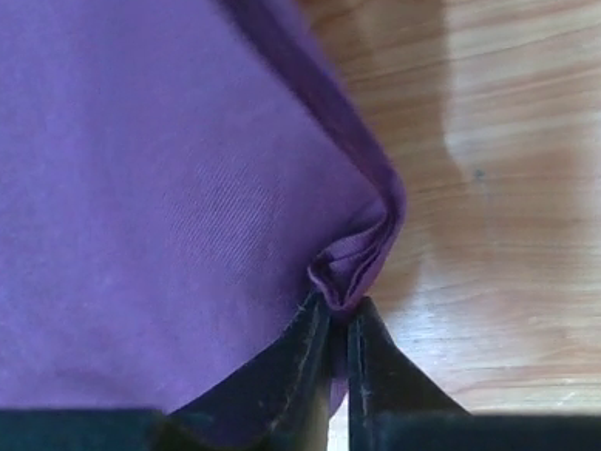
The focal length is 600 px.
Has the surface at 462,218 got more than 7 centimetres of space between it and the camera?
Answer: Yes
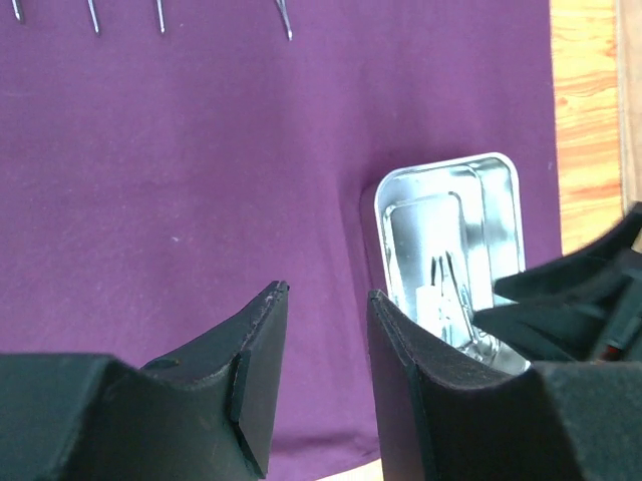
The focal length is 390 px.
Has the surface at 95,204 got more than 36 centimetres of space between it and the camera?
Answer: No
